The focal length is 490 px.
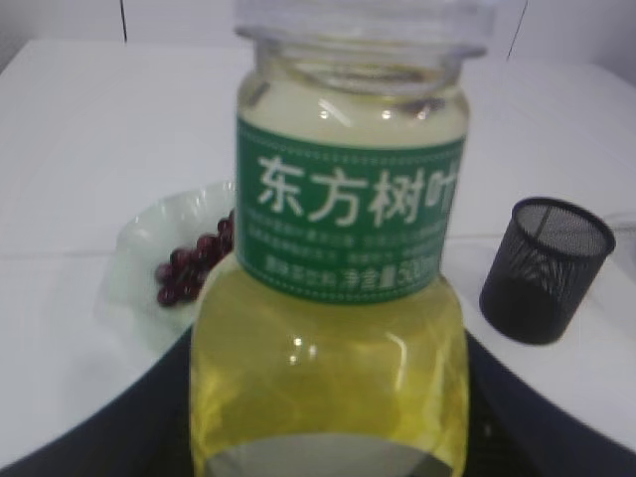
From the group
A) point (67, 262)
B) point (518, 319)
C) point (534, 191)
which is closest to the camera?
point (518, 319)

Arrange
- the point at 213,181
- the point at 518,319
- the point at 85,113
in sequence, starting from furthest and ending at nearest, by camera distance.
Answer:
1. the point at 85,113
2. the point at 213,181
3. the point at 518,319

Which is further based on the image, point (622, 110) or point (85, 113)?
point (622, 110)

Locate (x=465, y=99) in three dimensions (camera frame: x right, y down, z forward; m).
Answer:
(0.244, -0.202, 0.811)

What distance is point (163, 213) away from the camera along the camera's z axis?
1.532ft

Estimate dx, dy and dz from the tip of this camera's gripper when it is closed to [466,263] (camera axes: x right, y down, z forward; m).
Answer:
(0.156, 0.009, 0.404)

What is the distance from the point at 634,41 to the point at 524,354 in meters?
0.996

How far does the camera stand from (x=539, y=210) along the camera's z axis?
0.448 metres

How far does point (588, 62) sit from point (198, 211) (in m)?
1.028

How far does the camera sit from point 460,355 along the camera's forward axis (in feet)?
0.318

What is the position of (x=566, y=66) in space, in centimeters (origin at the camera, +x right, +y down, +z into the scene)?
(56.1, -35.2, 111.3)

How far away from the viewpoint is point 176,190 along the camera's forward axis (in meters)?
0.585

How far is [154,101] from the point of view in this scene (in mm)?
774

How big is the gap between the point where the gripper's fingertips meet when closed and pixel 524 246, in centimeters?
33.0

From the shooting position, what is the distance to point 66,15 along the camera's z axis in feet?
2.968

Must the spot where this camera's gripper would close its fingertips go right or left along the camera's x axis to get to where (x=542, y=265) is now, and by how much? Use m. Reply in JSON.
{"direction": "right", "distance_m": 0.179}

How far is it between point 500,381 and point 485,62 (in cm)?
112.0

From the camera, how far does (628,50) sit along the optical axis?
1114mm

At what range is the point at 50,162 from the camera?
0.612 metres

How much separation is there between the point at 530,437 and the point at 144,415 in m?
0.057

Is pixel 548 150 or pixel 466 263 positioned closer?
pixel 466 263

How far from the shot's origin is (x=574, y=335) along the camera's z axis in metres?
0.458

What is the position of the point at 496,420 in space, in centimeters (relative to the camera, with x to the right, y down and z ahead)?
(2.7, 3.1, 7.6)

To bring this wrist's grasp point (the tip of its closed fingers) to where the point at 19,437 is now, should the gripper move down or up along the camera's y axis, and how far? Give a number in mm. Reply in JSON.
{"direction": "down", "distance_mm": 113}

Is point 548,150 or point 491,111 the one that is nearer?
point 548,150

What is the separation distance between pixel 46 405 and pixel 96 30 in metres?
0.785

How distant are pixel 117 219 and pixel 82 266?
0.077 m
